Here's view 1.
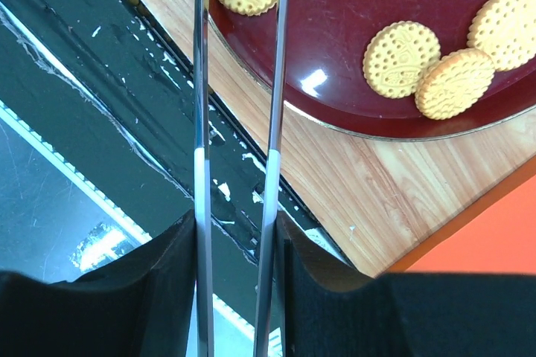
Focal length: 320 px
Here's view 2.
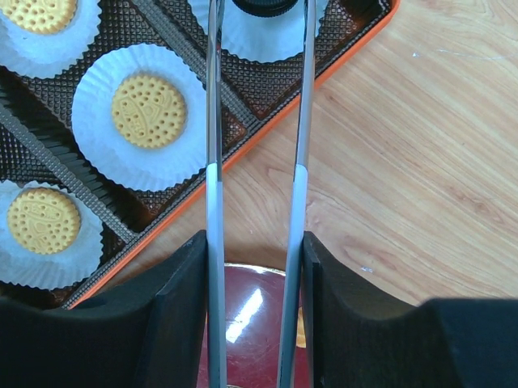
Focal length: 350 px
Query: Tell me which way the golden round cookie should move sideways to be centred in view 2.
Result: right
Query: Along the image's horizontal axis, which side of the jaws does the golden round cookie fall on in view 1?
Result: right
